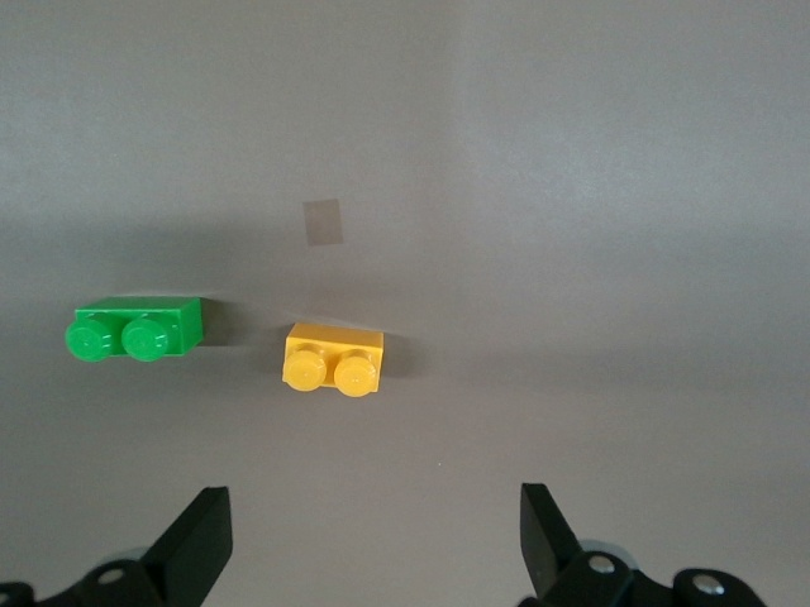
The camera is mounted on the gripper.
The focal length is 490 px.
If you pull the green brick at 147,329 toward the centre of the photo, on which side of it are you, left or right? Right.
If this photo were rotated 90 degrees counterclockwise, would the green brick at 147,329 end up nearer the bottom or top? Bottom.
